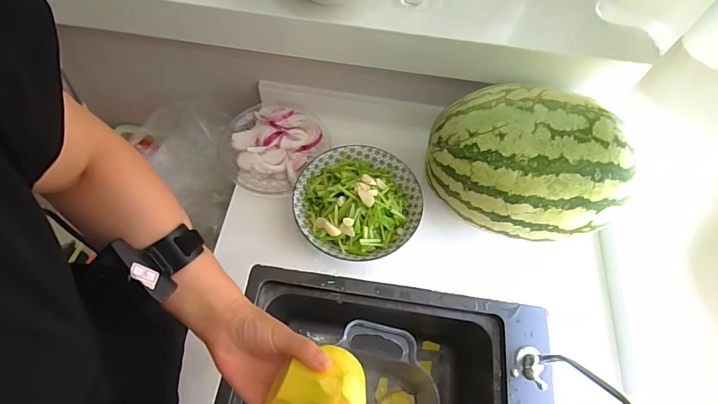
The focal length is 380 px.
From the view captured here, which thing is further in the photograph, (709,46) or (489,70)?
(489,70)

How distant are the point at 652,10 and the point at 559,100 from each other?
0.20 meters

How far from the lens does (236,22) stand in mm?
549

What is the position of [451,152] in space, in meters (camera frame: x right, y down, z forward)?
(0.123, -0.065, 0.507)

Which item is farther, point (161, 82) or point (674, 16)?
point (161, 82)

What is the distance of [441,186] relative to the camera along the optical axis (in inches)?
21.26

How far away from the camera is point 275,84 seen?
27.80 inches

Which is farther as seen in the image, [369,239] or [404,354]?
[404,354]

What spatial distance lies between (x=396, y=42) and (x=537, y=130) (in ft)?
0.74

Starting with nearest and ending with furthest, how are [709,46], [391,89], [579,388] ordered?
1. [709,46]
2. [579,388]
3. [391,89]

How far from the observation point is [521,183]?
0.47m

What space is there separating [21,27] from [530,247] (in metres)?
0.67

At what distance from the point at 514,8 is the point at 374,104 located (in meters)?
0.44

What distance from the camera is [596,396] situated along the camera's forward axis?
528mm

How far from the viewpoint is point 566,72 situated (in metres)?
0.55

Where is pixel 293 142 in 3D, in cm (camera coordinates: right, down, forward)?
(-11.4, -10.4, 66.9)

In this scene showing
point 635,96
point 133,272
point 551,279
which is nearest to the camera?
point 133,272

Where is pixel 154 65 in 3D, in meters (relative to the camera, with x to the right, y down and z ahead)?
(-0.387, -0.259, 0.727)

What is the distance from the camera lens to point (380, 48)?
21.67 inches

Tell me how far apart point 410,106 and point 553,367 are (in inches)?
18.72

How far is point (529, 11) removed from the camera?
865 mm

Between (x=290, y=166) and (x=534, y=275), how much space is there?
44.8 centimetres

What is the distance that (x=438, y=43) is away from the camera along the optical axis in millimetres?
524
